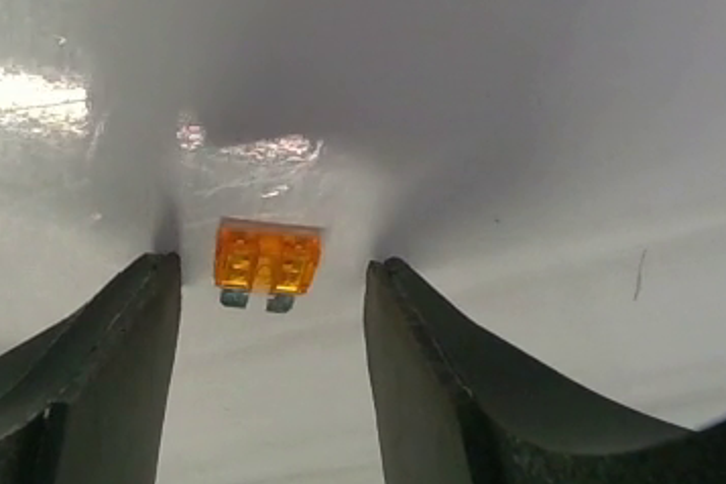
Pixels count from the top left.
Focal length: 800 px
How wide must the gripper open to fit around the small orange fuse? I need it in centimetres. Return JSON.
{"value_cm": 2}
how far away is the small orange fuse from the camera in this shot
I need it in centimetres. Return JSON.
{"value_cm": 15}
